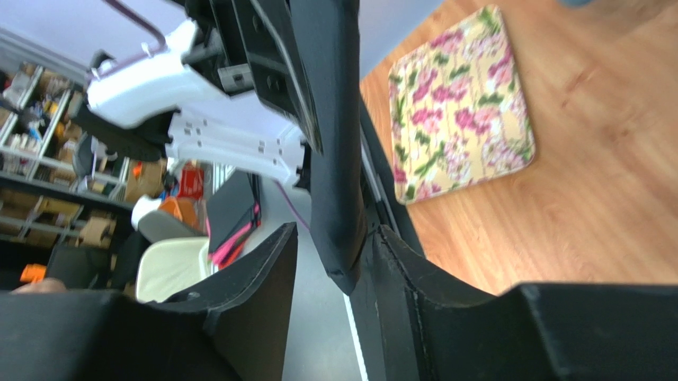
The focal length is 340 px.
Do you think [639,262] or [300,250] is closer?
[639,262]

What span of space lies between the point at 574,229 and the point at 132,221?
13.607ft

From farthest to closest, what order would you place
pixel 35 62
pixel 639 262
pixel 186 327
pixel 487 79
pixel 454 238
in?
pixel 35 62 → pixel 487 79 → pixel 454 238 → pixel 639 262 → pixel 186 327

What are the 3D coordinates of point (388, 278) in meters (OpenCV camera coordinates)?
(0.015, 0.025, 0.096)

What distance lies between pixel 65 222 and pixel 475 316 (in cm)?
541.4

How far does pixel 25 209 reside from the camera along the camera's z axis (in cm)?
406.7

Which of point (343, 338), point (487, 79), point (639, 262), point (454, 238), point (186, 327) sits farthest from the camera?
point (343, 338)

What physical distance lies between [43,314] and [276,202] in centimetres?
81.3

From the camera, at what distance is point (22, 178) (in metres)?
3.726

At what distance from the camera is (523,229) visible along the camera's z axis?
42.1cm

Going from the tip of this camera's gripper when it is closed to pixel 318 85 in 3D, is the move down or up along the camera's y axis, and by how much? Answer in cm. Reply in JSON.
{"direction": "up", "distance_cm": 5.4}

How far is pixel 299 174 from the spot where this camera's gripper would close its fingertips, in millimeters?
400

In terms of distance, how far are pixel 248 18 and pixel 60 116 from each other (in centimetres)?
486.6

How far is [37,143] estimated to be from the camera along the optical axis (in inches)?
144.30

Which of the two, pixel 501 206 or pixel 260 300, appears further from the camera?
pixel 501 206

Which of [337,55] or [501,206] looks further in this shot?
[501,206]

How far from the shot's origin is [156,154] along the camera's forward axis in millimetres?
469

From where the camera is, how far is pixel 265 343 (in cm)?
8.3

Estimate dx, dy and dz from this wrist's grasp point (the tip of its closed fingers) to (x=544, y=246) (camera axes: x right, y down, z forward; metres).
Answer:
(0.247, 0.050, 0.248)

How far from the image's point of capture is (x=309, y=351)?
1.996 feet

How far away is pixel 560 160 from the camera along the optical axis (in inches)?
16.31

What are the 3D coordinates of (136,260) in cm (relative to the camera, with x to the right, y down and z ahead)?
(-189.1, 68.1, 323.5)

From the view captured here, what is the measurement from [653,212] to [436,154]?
0.887 feet

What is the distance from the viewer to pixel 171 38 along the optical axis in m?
0.335

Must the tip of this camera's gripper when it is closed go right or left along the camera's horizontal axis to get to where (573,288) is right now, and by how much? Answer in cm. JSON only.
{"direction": "right", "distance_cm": 2.4}

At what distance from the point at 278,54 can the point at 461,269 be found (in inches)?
15.47

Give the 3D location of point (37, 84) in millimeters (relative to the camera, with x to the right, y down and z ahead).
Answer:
(-3332, -1171, 3789)
